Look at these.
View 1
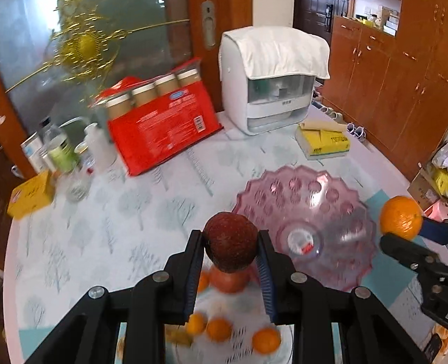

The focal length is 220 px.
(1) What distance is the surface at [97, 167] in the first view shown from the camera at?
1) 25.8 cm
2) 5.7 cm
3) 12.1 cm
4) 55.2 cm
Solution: 4) 55.2 cm
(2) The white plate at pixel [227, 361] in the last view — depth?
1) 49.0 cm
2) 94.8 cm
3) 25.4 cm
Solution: 3) 25.4 cm
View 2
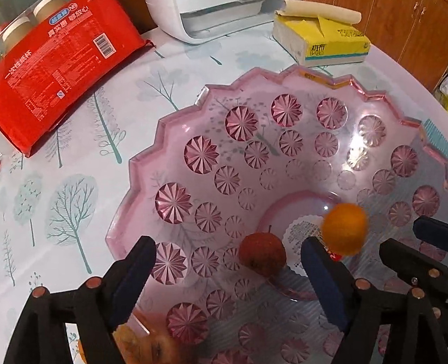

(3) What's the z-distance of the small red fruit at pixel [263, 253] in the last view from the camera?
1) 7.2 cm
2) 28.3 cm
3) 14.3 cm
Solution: 3) 14.3 cm
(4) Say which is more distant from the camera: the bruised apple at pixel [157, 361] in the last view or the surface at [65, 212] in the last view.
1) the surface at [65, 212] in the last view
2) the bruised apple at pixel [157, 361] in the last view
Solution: 1) the surface at [65, 212] in the last view
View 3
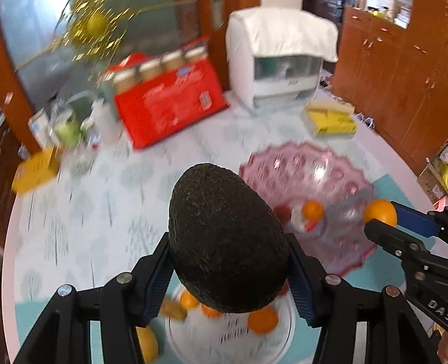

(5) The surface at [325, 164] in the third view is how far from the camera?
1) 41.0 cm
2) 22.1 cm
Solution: 1) 41.0 cm
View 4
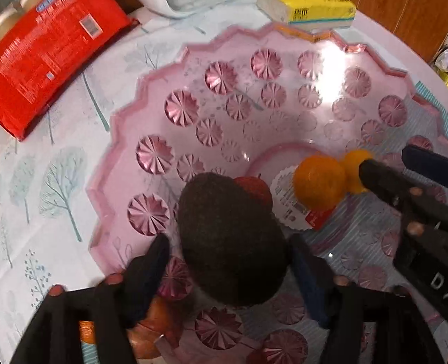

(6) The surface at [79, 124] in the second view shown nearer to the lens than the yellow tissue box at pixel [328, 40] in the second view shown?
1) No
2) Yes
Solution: 1) No
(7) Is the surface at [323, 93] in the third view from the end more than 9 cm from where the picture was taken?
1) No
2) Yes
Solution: 2) Yes
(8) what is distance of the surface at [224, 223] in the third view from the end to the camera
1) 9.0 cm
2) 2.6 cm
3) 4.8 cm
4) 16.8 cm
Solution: 4) 16.8 cm
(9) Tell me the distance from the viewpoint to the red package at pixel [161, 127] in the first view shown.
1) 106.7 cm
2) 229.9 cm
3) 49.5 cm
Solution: 3) 49.5 cm
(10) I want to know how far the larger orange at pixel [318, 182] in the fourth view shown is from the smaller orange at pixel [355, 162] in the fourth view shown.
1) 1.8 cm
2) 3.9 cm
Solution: 2) 3.9 cm
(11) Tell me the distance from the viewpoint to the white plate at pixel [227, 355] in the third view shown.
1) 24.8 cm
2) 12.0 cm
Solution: 1) 24.8 cm
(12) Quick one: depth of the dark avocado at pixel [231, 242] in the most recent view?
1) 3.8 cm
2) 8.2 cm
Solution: 2) 8.2 cm
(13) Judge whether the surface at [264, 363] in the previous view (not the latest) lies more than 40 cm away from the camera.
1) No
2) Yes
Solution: 1) No
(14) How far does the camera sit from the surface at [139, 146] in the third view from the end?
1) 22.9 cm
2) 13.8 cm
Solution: 1) 22.9 cm
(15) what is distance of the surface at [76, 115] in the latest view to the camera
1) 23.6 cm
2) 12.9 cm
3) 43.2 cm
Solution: 1) 23.6 cm
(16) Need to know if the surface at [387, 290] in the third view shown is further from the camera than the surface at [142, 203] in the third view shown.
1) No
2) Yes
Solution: 1) No
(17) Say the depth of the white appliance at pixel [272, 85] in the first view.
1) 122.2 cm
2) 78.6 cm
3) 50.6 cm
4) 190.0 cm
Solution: 3) 50.6 cm
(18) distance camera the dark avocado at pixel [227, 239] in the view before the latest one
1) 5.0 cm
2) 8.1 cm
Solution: 2) 8.1 cm
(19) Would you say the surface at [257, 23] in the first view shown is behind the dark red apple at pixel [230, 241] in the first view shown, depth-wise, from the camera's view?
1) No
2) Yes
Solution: 2) Yes
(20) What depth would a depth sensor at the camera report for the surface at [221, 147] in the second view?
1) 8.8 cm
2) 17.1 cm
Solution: 2) 17.1 cm
